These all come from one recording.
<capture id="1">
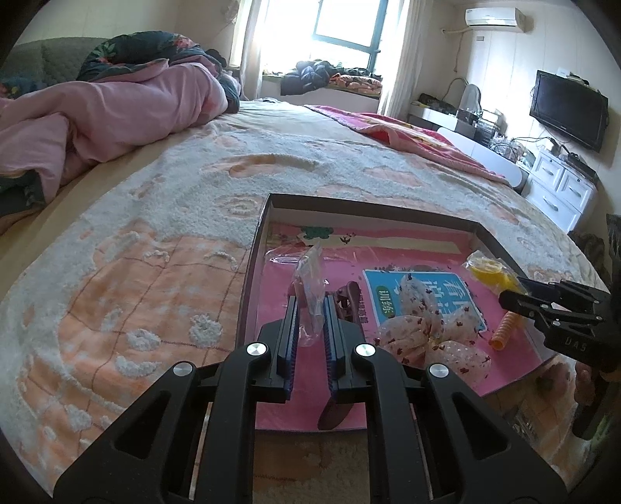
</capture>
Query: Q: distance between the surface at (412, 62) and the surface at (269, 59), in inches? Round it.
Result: Approximately 68 in.
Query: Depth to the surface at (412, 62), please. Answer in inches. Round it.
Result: Approximately 79 in.
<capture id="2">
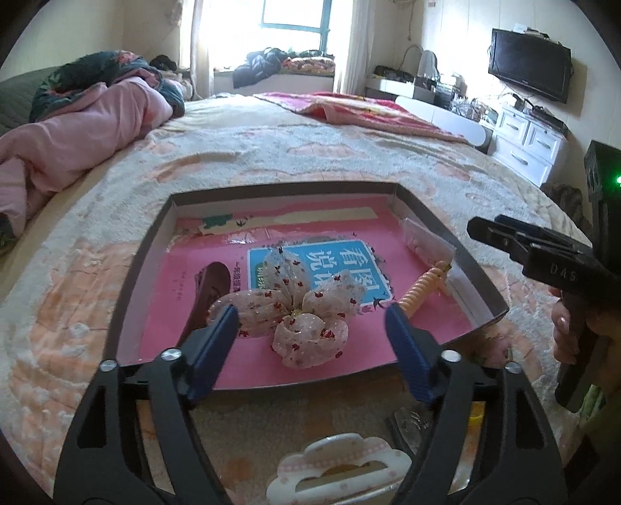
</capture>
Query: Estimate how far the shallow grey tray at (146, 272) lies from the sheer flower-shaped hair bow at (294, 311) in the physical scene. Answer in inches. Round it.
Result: Approximately 5 in.
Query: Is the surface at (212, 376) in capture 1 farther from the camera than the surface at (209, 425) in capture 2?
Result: No.
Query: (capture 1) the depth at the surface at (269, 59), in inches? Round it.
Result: Approximately 86 in.
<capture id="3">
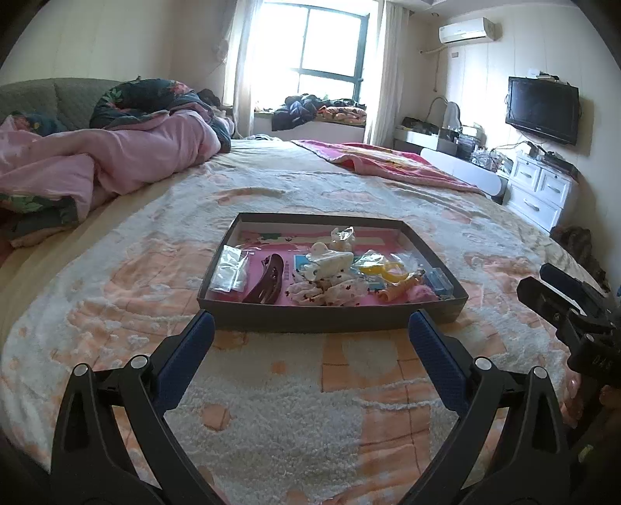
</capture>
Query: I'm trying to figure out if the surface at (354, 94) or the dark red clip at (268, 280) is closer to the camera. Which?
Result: The dark red clip at (268, 280).
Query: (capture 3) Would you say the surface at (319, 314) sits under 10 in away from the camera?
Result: Yes.
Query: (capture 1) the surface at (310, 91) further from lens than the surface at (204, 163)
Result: Yes.
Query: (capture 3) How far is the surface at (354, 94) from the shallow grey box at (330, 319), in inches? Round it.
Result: Approximately 147 in.
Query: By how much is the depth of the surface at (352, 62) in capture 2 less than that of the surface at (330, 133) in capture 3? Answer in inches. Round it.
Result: 23 in.
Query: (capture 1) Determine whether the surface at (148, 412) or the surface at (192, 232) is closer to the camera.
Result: The surface at (148, 412).
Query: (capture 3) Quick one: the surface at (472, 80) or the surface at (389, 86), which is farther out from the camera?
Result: The surface at (389, 86).
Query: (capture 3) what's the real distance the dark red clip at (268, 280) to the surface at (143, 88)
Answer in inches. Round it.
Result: Approximately 49 in.
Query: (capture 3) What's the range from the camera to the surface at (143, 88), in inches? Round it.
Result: Approximately 30 in.
